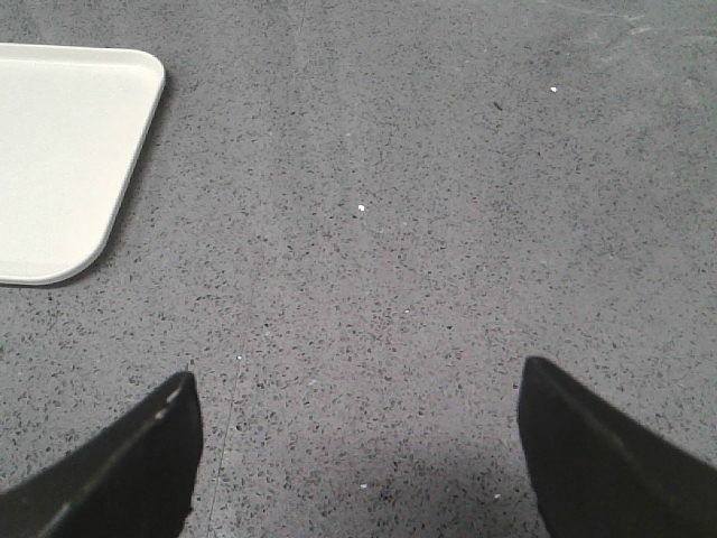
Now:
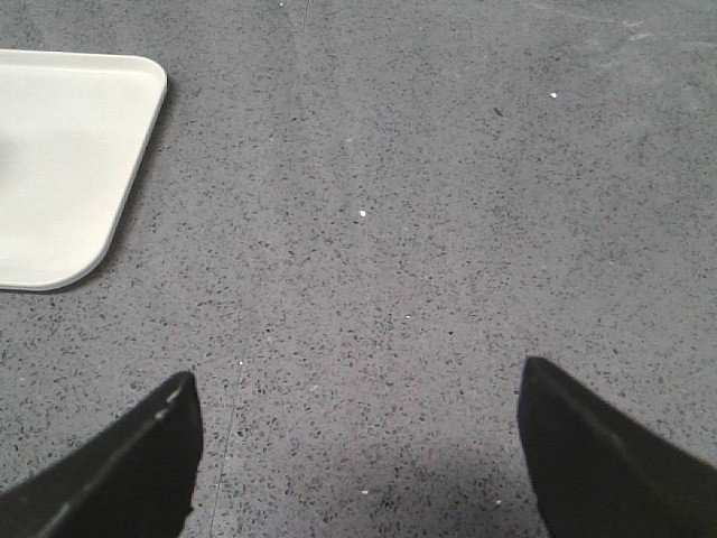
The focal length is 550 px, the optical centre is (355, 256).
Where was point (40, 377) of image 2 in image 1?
[38, 371]
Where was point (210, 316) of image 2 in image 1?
[208, 311]
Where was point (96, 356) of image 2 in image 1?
[94, 351]
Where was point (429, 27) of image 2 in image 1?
[429, 21]
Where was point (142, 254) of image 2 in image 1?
[140, 249]
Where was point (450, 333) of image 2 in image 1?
[449, 328]
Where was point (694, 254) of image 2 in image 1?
[693, 249]
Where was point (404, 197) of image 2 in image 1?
[403, 192]
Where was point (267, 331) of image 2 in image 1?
[265, 325]
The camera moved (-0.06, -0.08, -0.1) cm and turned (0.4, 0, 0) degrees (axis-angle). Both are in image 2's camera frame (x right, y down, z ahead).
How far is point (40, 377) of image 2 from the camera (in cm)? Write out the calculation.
Match in image 1: (38, 371)
Lens distortion: small
With the camera's turn undone = (38, 371) rotated by (-0.4, 0, 0) degrees = (38, 375)
Disparity in x = 38 − 40 = -2 px, too small to triangulate
Depth by eye ≈ 30.6 cm
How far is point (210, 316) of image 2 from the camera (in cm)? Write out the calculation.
Match in image 1: (208, 311)
Lens distortion: small
With the camera's turn undone = (208, 311) rotated by (-0.4, 0, 0) degrees = (208, 315)
Disparity in x = 208 − 210 = -2 px, too small to triangulate
Depth by eye ≈ 33.0 cm
